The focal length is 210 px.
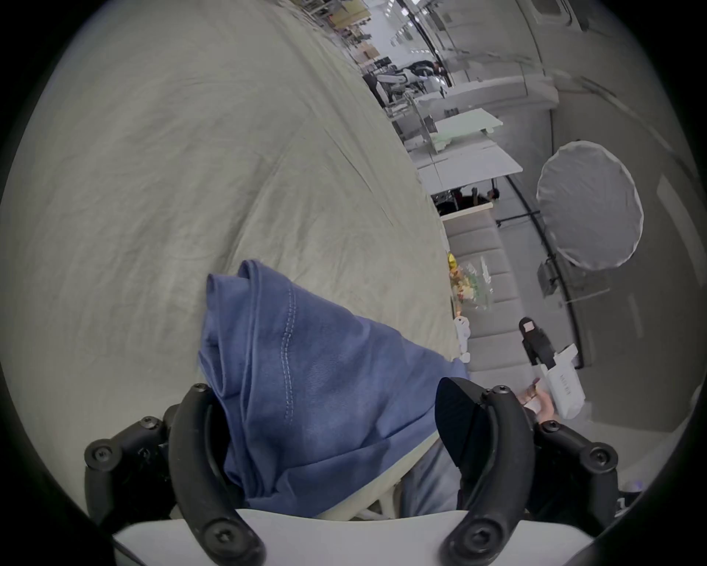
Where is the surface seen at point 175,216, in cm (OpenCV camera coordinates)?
(-7.5, -2.9, 6.5)

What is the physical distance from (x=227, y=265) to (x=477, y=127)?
448.9 centimetres

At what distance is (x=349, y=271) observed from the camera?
6.87 inches

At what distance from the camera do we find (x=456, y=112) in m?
3.81

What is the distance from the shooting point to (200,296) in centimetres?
7.2

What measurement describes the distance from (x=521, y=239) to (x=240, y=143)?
857.4cm

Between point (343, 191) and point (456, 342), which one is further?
point (456, 342)

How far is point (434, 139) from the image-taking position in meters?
3.04

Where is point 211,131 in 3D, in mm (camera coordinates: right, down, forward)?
(-79, -84, 78)

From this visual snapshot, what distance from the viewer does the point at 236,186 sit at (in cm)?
9.4

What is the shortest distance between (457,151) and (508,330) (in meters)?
3.45

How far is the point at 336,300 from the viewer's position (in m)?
0.15

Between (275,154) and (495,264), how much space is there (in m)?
1.19

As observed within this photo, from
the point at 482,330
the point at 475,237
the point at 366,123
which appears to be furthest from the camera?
the point at 475,237

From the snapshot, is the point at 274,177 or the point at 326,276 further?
the point at 326,276

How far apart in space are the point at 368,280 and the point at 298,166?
12.0 centimetres

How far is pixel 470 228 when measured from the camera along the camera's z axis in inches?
45.14

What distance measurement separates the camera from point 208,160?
7.8 centimetres

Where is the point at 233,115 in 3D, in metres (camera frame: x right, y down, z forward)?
(-0.076, -0.106, 0.090)

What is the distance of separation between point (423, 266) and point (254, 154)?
40.5cm

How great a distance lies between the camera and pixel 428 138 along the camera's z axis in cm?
315.0

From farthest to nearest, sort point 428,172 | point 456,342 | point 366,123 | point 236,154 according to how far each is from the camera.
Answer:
point 428,172
point 456,342
point 366,123
point 236,154

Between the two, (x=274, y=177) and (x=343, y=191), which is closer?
(x=274, y=177)
